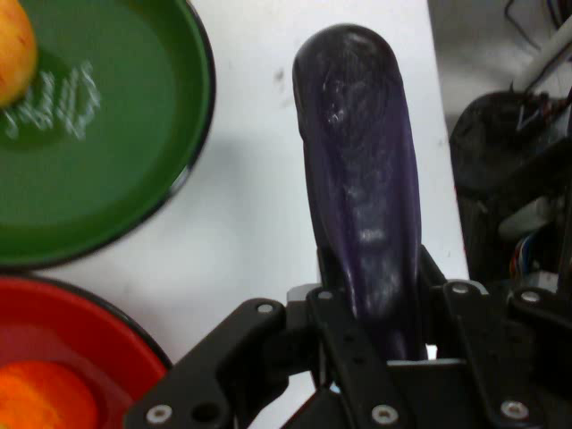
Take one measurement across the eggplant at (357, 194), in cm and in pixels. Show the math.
Physical size ~ 3.7 cm
Edges: (308, 201), (418, 186)
Apparent size = sqrt((418 - 308)**2 + (201 - 186)**2) = 111 px
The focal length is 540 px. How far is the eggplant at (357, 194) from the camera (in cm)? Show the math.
Distance from the camera = focal length * physical size / apparent size = 540 * 3.7 / 111 = 18.0 cm
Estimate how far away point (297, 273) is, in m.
0.337
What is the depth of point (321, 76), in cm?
18.1
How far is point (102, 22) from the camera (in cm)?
36.2
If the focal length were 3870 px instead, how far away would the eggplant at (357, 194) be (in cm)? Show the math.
Distance from the camera = focal length * physical size / apparent size = 3870 * 3.7 / 111 = 129.0 cm
